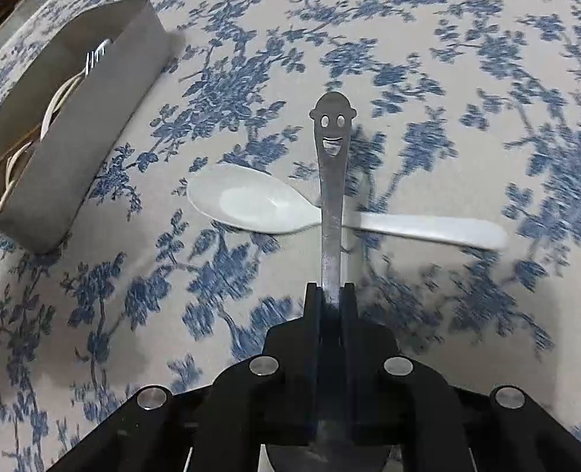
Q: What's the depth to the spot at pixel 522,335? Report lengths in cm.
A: 13.3cm from the camera.
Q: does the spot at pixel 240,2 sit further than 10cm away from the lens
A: Yes
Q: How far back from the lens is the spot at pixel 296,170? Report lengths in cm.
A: Its depth is about 19.2cm.
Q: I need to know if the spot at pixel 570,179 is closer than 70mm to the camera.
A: No
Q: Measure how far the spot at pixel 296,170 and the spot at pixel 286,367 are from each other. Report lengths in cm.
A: Approximately 12.7cm.
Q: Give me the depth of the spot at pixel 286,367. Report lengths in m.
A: That's 0.083m.
